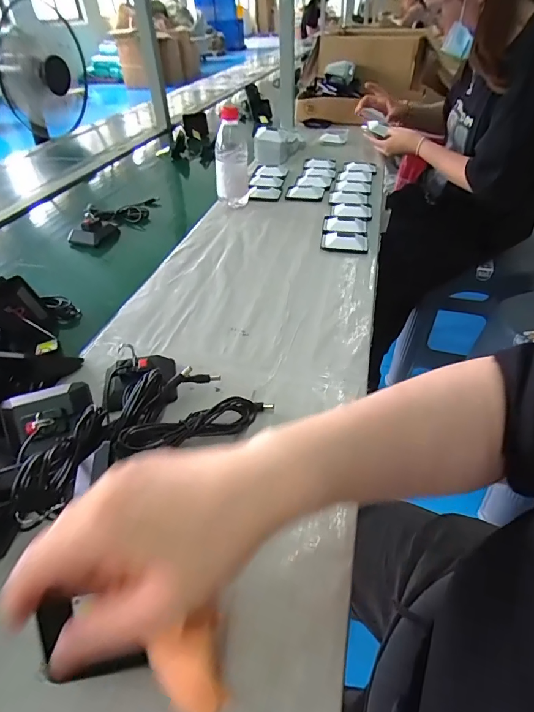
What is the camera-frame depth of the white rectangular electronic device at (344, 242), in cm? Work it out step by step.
Edge pixels: (321, 241), (368, 245)
Real size parallel to the image plane ≈ 8.1 cm
Size in pixels = sqrt((368 - 321)^2 + (245 - 241)^2) = 47 px
Focal length ≈ 400 px
Depth = focal length * real size / size in pixels = 400 * 8.1 / 47 = 68.9 cm
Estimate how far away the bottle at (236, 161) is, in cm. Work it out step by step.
Edge pixels: (225, 104), (236, 207)
Real size parallel to the image plane ≈ 20.2 cm
Size in pixels = sqrt((236 - 225)^2 + (207 - 104)^2) = 104 px
Depth = focal length * real size / size in pixels = 400 * 20.2 / 104 = 77.7 cm
